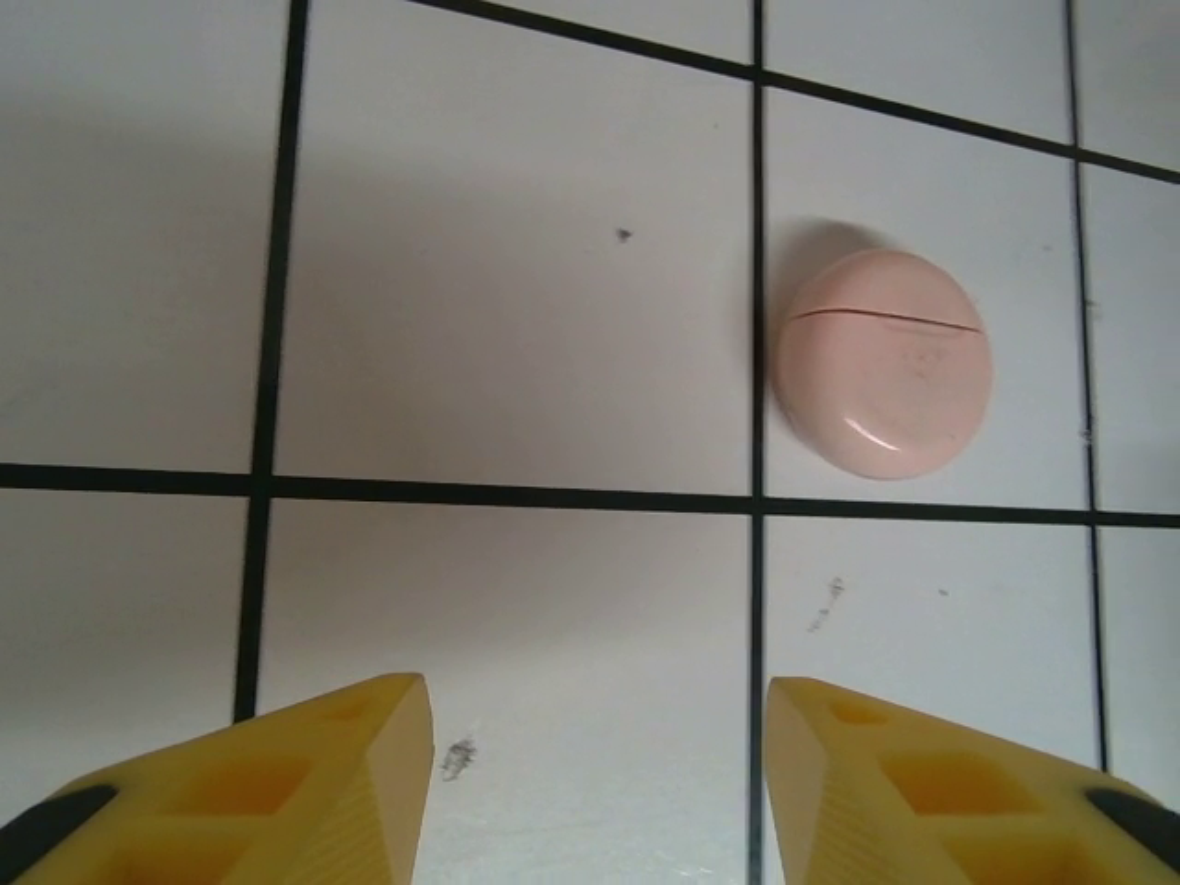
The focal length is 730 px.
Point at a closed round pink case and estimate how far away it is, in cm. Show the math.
Location: (885, 365)
Edges: (784, 315), (984, 415)
Apparent size = √((984 − 784)² + (415 − 315)²) = 224 px
Actual size ≈ 4.9 cm
Distance from the camera = focal length × actual size / apparent size = 730 × 4.9 / 224 = 16.0 cm
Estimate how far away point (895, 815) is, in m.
0.060
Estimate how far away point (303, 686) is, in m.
0.128
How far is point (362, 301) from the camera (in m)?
0.137
